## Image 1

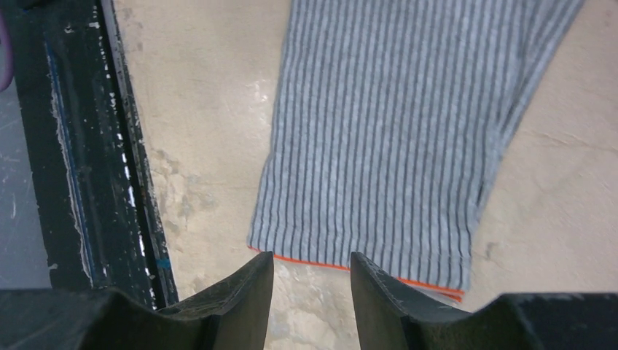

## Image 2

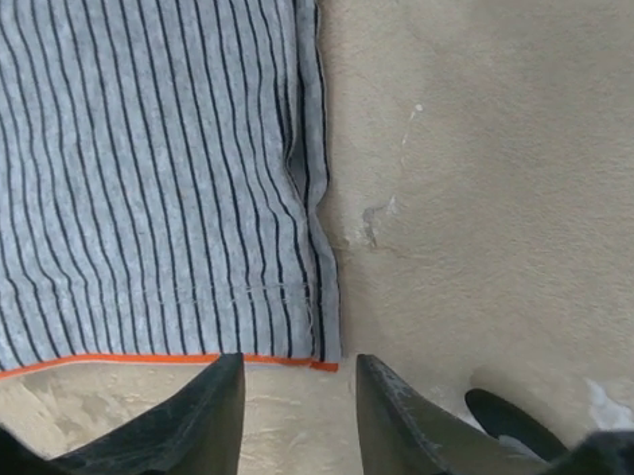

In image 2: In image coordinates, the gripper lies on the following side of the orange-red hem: right.
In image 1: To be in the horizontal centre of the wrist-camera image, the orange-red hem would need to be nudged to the left.
